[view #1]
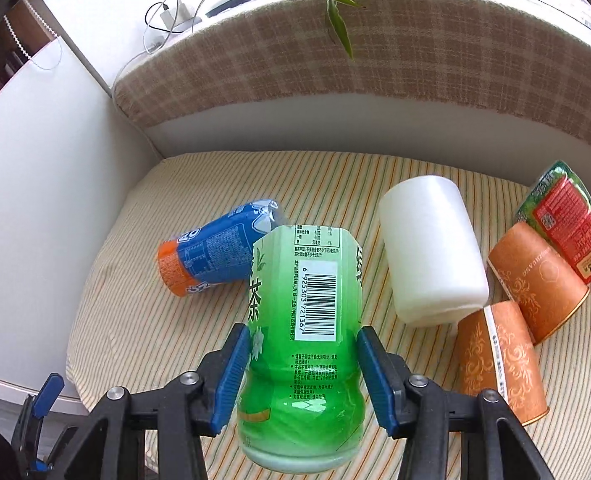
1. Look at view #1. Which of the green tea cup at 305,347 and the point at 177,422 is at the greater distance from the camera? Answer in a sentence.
Of the green tea cup at 305,347 and the point at 177,422, the more distant from the viewpoint is the green tea cup at 305,347.
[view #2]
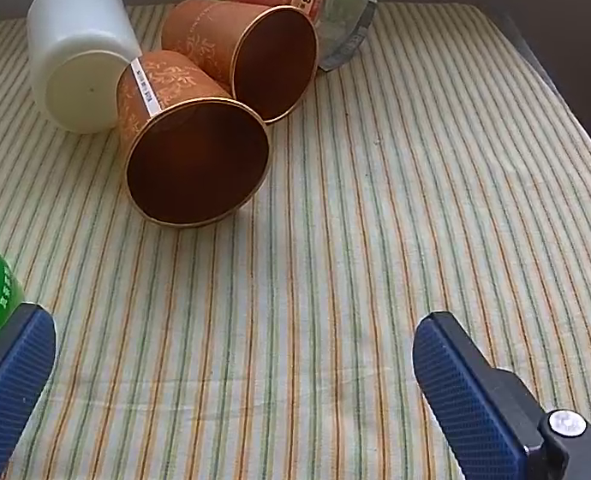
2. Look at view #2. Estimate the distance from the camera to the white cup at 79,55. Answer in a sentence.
The distance from the camera to the white cup at 79,55 is 25.9 cm.
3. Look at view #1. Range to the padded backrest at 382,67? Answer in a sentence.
Relative to the camera, the padded backrest at 382,67 sits at a depth of 23.0 cm.
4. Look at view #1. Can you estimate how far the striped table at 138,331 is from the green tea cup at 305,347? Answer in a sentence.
The estimated distance from the striped table at 138,331 to the green tea cup at 305,347 is 26.7 cm.
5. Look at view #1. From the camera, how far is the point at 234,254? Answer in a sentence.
The point at 234,254 has a depth from the camera of 21.4 cm.
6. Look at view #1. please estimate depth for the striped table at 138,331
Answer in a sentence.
The photo places the striped table at 138,331 at a depth of 26.5 cm.
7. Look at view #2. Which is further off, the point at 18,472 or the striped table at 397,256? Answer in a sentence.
Between the point at 18,472 and the striped table at 397,256, the more distant from the lens is the striped table at 397,256.
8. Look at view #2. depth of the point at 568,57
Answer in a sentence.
The distance from the camera to the point at 568,57 is 55.5 cm.
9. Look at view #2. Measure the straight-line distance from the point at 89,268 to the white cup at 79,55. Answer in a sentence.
distance from the point at 89,268 to the white cup at 79,55 is roughly 11.7 cm
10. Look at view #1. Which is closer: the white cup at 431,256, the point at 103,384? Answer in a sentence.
Of the white cup at 431,256 and the point at 103,384, nearest the camera position is the white cup at 431,256.
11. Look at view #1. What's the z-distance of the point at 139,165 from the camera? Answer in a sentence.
Along the camera's viewing axis, the point at 139,165 is 50.0 cm out.
